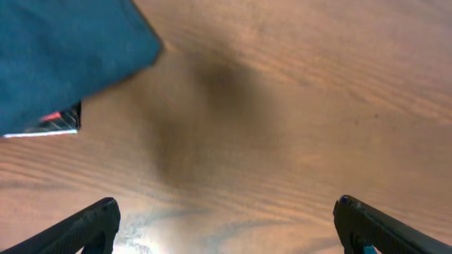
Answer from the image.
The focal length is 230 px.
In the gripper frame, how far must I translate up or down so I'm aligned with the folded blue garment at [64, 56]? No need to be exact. Target offset 4 cm up.
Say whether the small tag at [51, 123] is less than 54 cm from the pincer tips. yep
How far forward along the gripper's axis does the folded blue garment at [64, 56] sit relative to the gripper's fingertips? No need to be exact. Around 13 cm forward.
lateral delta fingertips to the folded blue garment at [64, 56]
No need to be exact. About 14 cm to the left, I think.
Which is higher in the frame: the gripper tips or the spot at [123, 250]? The gripper tips are higher in the frame.
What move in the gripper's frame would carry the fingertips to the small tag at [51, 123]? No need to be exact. Move the gripper 18 cm to the left, 3 cm down and 14 cm forward.
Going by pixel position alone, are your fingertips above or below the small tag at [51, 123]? In the picture, the fingertips are below the small tag at [51, 123].
